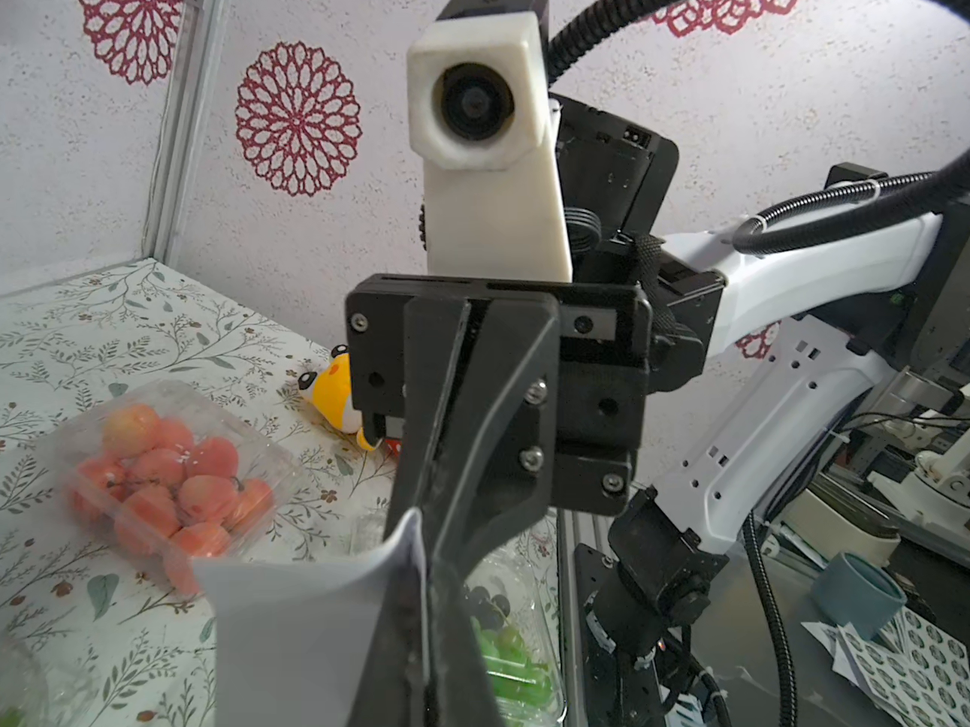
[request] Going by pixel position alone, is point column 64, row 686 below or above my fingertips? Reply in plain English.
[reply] Point column 64, row 686 appears below the fingertips in the picture.
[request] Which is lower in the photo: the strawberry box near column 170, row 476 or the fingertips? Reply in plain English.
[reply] The fingertips are lower in the photo.
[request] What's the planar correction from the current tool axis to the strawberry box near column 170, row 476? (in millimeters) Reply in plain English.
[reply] To center the strawberry box near column 170, row 476 on the tool axis, the gripper moves 209 mm to the left and 206 mm down.
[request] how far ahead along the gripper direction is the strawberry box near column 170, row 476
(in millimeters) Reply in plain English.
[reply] To be level with the strawberry box near column 170, row 476, the gripper must still advance 238 mm.
